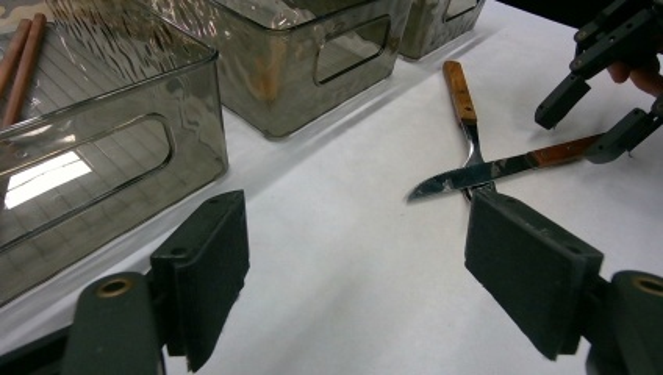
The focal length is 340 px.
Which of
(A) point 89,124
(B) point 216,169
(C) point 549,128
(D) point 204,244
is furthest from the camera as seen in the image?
(C) point 549,128

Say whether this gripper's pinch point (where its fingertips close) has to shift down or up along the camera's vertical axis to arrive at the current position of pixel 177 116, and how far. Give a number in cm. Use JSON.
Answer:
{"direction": "up", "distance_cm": 4.0}

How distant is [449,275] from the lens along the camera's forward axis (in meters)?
0.18

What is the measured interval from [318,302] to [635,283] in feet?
0.41

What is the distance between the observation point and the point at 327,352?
0.15 metres

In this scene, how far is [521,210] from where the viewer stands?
8.3 cm

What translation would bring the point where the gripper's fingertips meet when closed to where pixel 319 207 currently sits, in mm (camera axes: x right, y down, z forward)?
(-16, 4, 88)

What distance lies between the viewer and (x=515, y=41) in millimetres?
407

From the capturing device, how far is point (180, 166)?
173 mm

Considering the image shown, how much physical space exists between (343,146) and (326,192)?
0.05 metres

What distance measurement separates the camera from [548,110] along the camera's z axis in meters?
0.26

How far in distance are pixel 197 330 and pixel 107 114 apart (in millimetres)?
101

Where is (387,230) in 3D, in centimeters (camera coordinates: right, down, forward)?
(3.2, 2.4, 19.5)

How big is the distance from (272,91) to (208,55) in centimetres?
5.2

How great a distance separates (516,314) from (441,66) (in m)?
0.31

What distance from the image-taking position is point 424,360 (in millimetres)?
150

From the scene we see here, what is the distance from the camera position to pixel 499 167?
23.7cm

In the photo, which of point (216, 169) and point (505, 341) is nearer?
point (505, 341)

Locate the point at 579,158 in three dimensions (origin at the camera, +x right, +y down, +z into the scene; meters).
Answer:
(0.192, -0.023, 0.261)

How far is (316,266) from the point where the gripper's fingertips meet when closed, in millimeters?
71

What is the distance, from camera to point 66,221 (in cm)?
14.1

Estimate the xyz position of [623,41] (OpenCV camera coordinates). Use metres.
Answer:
(0.196, -0.099, 0.227)

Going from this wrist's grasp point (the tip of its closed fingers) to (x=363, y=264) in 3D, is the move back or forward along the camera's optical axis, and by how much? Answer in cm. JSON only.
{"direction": "forward", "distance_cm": 6.5}

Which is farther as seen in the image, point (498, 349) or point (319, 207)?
point (319, 207)

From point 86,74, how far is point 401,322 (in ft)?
0.93

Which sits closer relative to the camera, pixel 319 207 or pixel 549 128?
pixel 319 207

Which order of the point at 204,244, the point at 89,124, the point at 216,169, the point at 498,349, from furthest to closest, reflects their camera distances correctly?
1. the point at 216,169
2. the point at 498,349
3. the point at 89,124
4. the point at 204,244
